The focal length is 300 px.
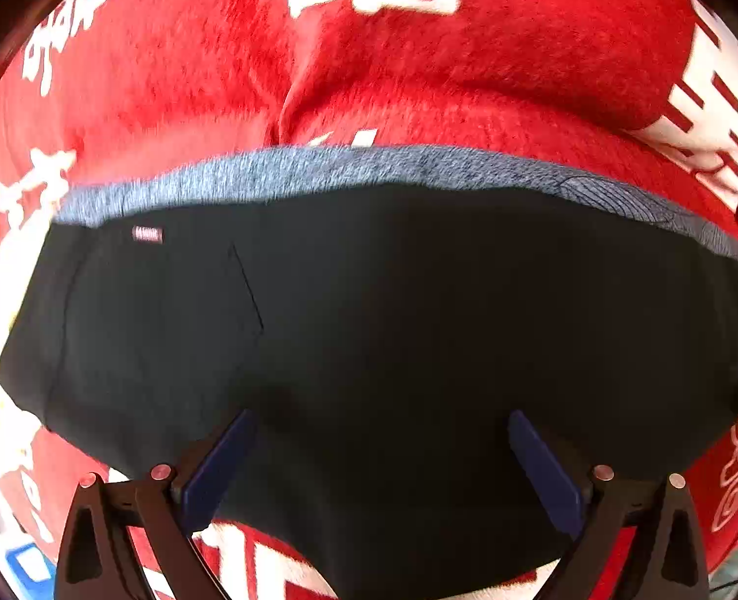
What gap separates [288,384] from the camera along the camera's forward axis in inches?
4.62

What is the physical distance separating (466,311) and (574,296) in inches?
1.91

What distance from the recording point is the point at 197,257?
135mm

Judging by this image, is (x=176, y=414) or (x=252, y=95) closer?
(x=176, y=414)

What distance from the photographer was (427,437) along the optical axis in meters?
0.115

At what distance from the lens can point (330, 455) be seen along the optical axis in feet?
0.382

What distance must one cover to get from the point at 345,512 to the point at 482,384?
8.2cm

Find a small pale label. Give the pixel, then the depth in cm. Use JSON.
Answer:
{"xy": [148, 234], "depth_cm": 14.2}

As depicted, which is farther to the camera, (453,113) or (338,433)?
(453,113)

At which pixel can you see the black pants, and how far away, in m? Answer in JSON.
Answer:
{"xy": [378, 329], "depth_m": 0.117}

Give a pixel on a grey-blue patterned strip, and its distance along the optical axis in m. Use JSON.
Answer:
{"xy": [328, 169], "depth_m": 0.139}

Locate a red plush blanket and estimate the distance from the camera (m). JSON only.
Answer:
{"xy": [425, 74], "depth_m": 0.182}

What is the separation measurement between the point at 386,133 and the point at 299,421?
7.14 inches

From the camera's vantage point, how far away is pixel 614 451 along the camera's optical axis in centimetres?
9.1

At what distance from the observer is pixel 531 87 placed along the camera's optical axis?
0.172 metres

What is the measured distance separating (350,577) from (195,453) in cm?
9.6

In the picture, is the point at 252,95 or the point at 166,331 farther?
the point at 252,95

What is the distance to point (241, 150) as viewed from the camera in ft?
0.659

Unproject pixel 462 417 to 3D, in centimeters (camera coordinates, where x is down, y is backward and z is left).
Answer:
(4.8, -11.4, -3.8)

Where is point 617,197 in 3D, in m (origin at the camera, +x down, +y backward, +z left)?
(-0.059, -0.117, -0.134)

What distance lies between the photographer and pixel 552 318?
0.355 ft
